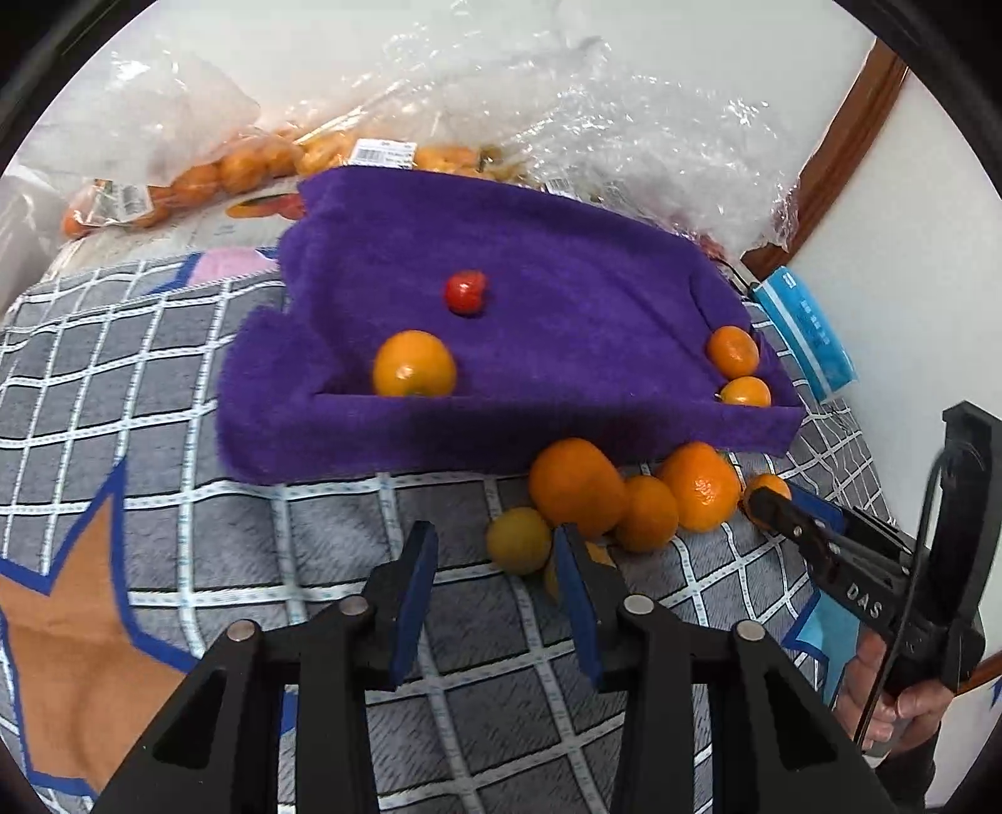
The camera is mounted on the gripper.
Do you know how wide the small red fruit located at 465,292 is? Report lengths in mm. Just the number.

22

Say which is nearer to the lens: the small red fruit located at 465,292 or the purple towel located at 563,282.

small red fruit

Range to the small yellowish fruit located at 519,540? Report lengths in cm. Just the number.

13.1

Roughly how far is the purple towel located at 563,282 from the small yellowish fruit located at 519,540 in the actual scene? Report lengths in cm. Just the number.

19.0

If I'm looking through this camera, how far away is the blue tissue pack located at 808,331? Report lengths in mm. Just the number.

308

